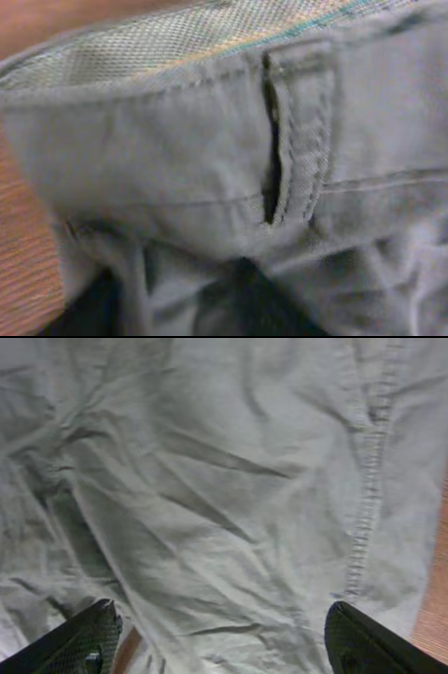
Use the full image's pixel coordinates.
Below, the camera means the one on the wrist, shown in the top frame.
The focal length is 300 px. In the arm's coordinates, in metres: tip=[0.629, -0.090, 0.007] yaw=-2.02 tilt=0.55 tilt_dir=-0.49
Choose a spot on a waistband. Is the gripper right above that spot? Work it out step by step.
Waistband: pixel (164, 140)
Where the gripper would land: (181, 264)
Error right in the picture ≈ -0.006 m
Error up in the picture ≈ 0.046 m
Picture right, in the arm's axes = (cos(yaw), sin(yaw)) = (cos(-2.02), sin(-2.02)) = (-0.434, -0.901)
Picture up, in the arm's axes = (-sin(yaw), cos(yaw)) = (0.901, -0.434)
Move = error right × picture right + error up × picture up = -0.006 × (-0.434, -0.901) + 0.046 × (0.901, -0.434) = (0.044, -0.015) m
Goal = tip + move = (0.629, -0.090) + (0.044, -0.015) = (0.673, -0.105) m
Distance to move = √(0.044² + (-0.015)²) = 0.046 m
Lined up (within 0.02 m)? 0.046 ≥ 0.02, so no
